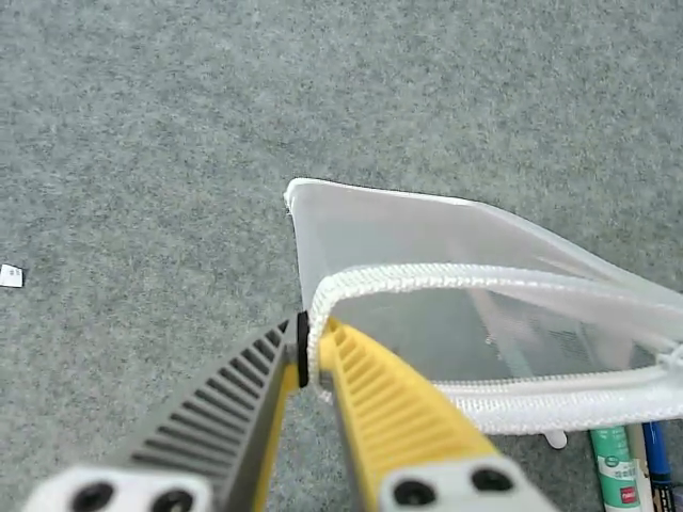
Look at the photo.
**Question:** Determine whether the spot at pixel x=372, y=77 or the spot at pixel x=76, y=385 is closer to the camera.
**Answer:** Should be the spot at pixel x=76, y=385.

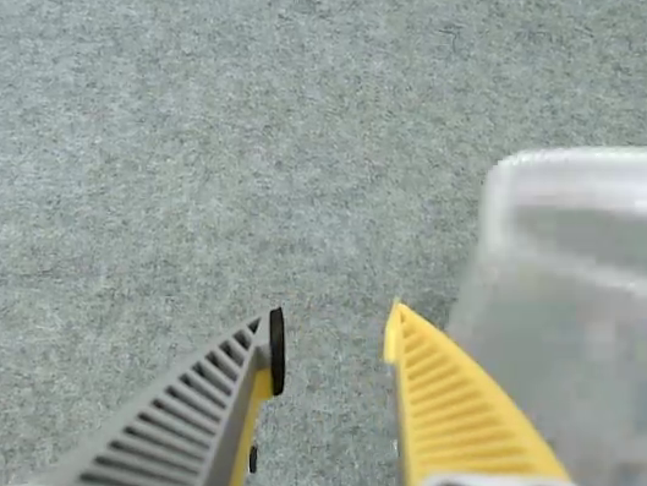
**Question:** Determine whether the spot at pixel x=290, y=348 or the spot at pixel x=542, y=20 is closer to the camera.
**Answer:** Should be the spot at pixel x=290, y=348.

